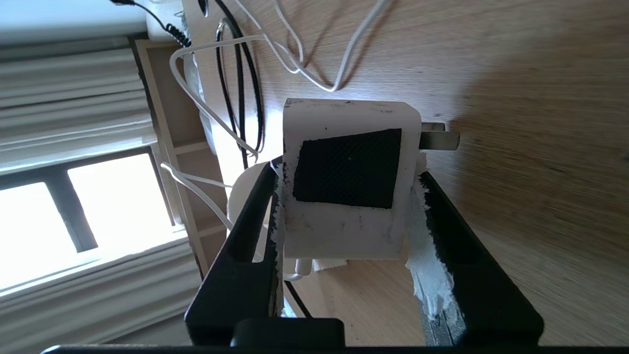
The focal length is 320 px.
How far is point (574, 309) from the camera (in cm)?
10.6
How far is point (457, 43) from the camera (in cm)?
12.0
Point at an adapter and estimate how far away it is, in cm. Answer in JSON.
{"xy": [347, 177], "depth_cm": 11.2}
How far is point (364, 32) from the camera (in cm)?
16.5
